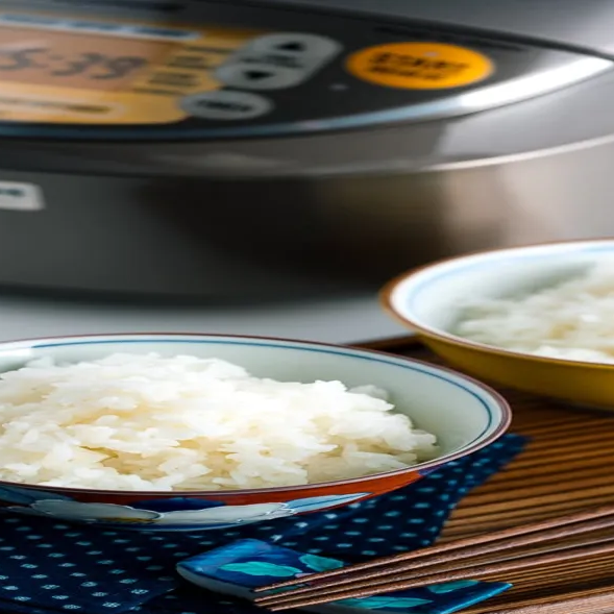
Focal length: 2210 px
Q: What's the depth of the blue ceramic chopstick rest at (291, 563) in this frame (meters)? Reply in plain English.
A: The blue ceramic chopstick rest at (291, 563) is at a depth of 0.364 m.
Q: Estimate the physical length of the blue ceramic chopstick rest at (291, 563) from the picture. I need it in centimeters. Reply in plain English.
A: End to end, the blue ceramic chopstick rest at (291, 563) spans about 5.3 cm.
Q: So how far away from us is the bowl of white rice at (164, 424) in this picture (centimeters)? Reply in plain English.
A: The bowl of white rice at (164, 424) sits 38.0 cm from the camera.
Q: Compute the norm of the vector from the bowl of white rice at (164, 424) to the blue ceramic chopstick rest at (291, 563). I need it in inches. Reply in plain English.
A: The direct distance between the bowl of white rice at (164, 424) and the blue ceramic chopstick rest at (291, 563) works out to 1.4 in.
